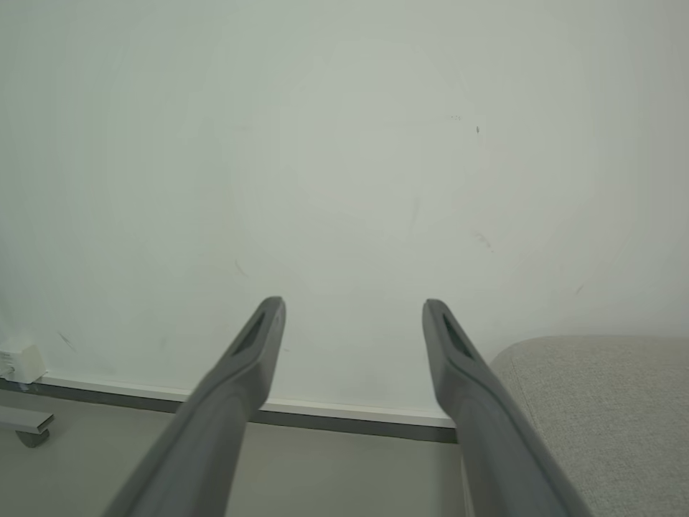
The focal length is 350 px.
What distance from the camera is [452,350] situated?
8.3 centimetres

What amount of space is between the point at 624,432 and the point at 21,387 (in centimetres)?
121.7

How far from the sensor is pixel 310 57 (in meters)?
0.522

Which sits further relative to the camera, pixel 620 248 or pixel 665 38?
pixel 620 248

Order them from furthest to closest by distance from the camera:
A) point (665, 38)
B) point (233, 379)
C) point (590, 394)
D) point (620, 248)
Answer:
point (620, 248) → point (665, 38) → point (590, 394) → point (233, 379)

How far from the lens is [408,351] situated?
25.28 inches

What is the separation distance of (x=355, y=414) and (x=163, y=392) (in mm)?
448

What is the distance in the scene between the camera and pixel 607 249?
515 millimetres

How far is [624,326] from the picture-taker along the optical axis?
1.785ft

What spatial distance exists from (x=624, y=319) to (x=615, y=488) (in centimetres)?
40.3

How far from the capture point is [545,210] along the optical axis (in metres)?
0.518

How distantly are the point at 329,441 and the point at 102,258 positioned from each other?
59.1 centimetres

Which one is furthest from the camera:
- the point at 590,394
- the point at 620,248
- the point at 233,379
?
the point at 620,248

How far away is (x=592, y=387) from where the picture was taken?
1.090 ft

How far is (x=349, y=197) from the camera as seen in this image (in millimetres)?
573

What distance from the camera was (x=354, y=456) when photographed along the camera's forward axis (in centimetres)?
66.6

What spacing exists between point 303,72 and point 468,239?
0.351 meters

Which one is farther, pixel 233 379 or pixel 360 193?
pixel 360 193

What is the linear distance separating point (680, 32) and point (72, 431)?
1.279 metres

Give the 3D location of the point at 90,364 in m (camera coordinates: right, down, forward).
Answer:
(-0.603, 0.250, 0.813)

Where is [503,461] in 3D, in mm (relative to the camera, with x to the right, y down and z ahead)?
(28, 36, 57)

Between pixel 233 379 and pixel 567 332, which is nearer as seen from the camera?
pixel 233 379

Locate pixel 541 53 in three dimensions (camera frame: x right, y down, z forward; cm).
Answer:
(25.7, -26.9, 46.1)
